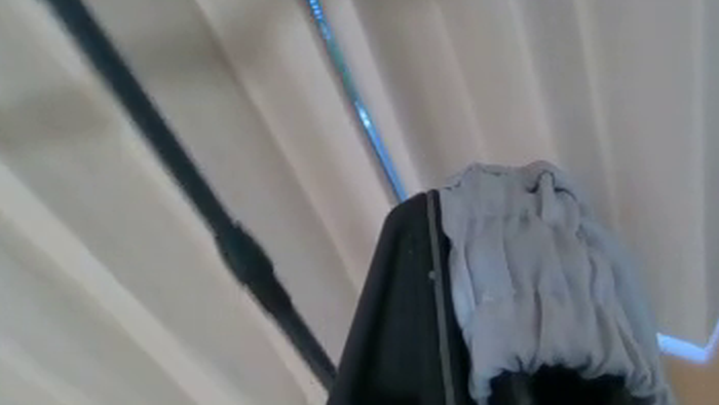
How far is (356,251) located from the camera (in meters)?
0.983

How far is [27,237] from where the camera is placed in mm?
908

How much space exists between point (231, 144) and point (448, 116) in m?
0.266

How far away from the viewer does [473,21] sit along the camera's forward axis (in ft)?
2.418

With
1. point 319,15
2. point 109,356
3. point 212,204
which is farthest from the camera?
point 109,356

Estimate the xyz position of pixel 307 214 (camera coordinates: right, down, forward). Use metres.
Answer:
(-0.071, 0.017, 0.941)

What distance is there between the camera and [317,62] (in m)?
0.721

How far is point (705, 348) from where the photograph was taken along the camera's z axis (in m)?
1.173

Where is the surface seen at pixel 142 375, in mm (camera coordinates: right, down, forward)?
(-368, 295, 1155)

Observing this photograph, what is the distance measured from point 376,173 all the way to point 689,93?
39.4cm

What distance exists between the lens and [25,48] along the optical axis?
0.716 meters

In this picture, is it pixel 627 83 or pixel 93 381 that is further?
pixel 93 381

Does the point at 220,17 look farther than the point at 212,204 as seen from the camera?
Yes

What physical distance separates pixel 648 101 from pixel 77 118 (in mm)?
680

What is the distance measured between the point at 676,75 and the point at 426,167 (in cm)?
32.0

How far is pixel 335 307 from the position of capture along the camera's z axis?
41.55 inches

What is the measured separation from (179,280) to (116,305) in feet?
0.364

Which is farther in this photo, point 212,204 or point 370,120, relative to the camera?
point 370,120

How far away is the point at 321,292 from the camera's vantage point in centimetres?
102.4

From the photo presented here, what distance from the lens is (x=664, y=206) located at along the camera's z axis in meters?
0.950

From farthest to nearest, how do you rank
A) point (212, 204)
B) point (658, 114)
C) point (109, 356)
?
1. point (109, 356)
2. point (658, 114)
3. point (212, 204)

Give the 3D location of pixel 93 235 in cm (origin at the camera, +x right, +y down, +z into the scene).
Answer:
(-33.1, 4.2, 86.2)

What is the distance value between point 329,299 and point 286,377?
23.3 centimetres
